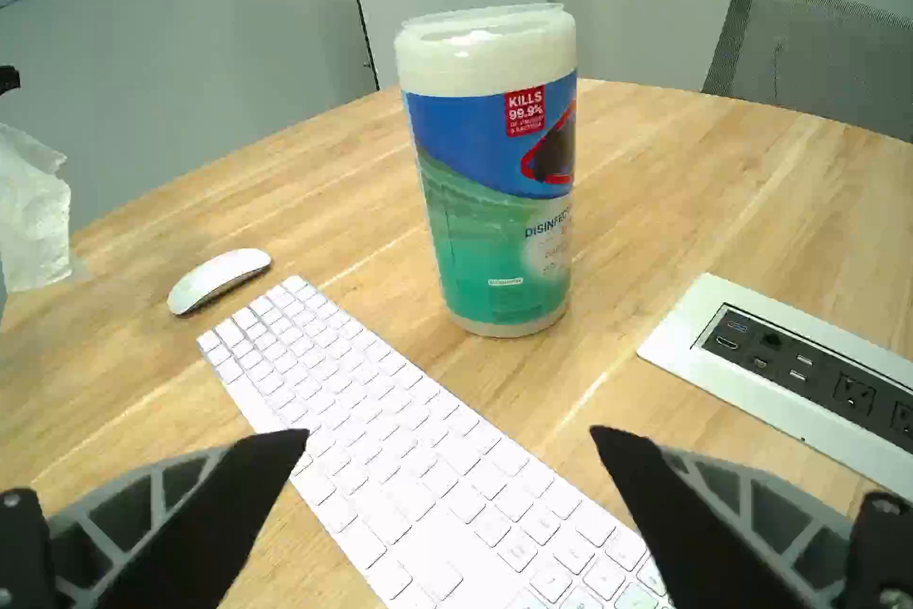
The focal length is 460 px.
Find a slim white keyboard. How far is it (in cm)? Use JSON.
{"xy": [532, 598], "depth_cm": 21.5}
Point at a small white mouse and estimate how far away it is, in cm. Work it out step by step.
Position in the image: (220, 274)
Endpoints: (167, 303), (262, 250)
Span in the image = √((262 - 167)² + (303 - 250)²) = 109 px
True span ≈ 11.1 cm
Distance from the camera = focal length · true span / span in the image = 460 · 11.1 / 109 = 46.8 cm
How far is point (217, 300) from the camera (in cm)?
45.2
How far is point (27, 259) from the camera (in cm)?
29.7
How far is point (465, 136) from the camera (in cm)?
25.3
